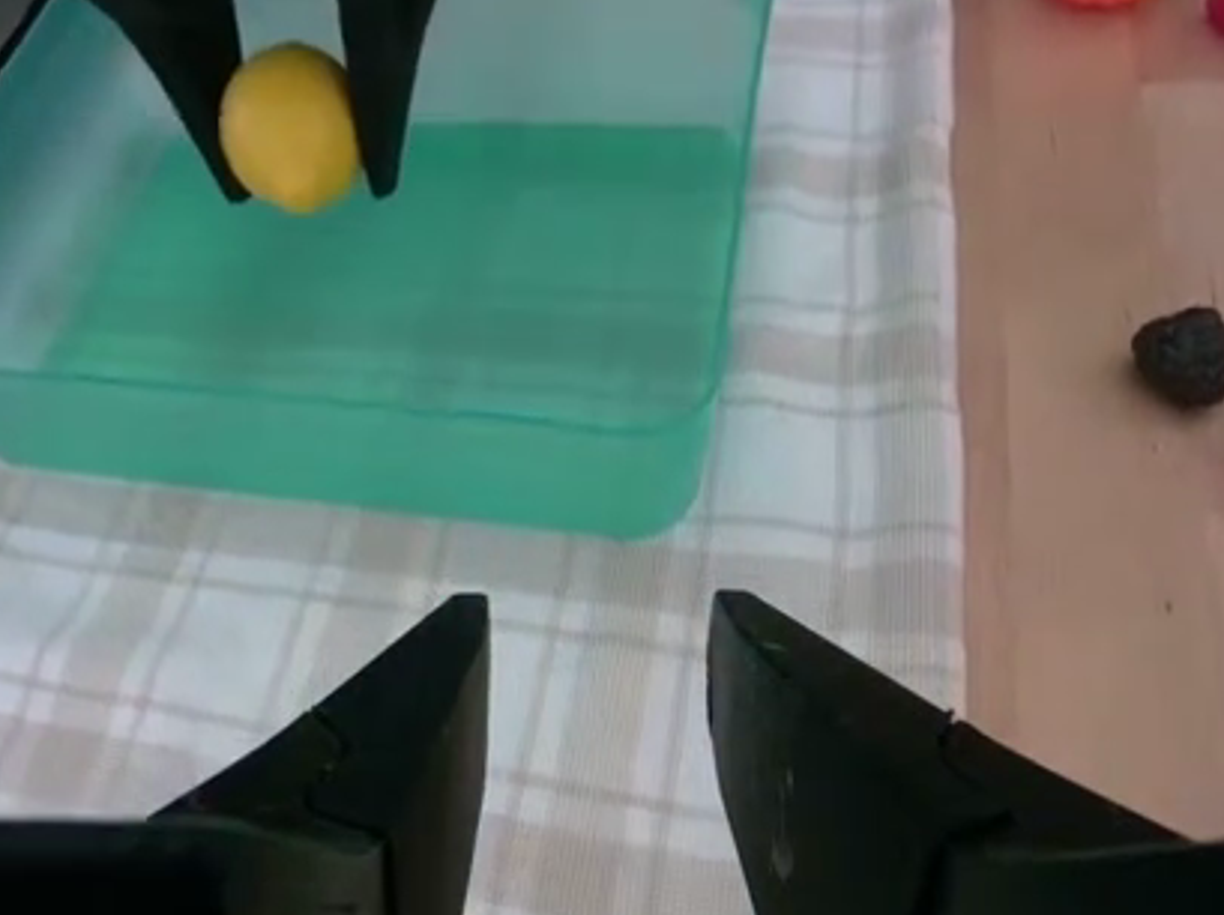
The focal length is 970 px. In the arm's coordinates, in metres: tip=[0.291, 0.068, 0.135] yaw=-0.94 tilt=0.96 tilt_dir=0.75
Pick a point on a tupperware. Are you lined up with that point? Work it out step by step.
Tupperware: at (357, 282)
Where the gripper would land, going straight down: (663, 893)
Gap right in the picture ≈ -0.089 m
Gap up in the picture ≈ 0.200 m
Picture right, in the arm's axes = (cos(yaw), sin(yaw)) = (cos(-0.94), sin(-0.94)) = (0.590, -0.808)
Picture up, in the arm's axes = (-sin(yaw), cos(yaw)) = (0.808, 0.590)
Move = gap right · picture right + gap up · picture up = -0.089 · (0.590, -0.808) + 0.200 · (0.808, 0.590) = (0.109, 0.190) m
Goal = tip + move = (0.291, 0.068) + (0.109, 0.190) = (0.400, 0.258) m
Distance to move = √(0.109² + 0.190²) = 0.219 m
Lined up (within 0.02 m)? 0.219 ≥ 0.02, so no
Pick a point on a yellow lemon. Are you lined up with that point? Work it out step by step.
Yellow lemon: at (285, 130)
Where the gripper would land, going straight down: (663, 893)
Gap right in the picture ≈ -0.082 m
Gap up in the picture ≈ 0.176 m
Picture right, in the arm's axes = (cos(yaw), sin(yaw)) = (cos(-0.94), sin(-0.94)) = (0.590, -0.808)
Picture up, in the arm's axes = (-sin(yaw), cos(yaw)) = (0.808, 0.590)
Move = gap right · picture right + gap up · picture up = -0.082 · (0.590, -0.808) + 0.176 · (0.808, 0.590) = (0.094, 0.170) m
Goal = tip + move = (0.291, 0.068) + (0.094, 0.170) = (0.385, 0.238) m
Distance to move = √(0.094² + 0.170²) = 0.194 m
Lined up (within 0.02 m)? 0.194 ≥ 0.02, so no
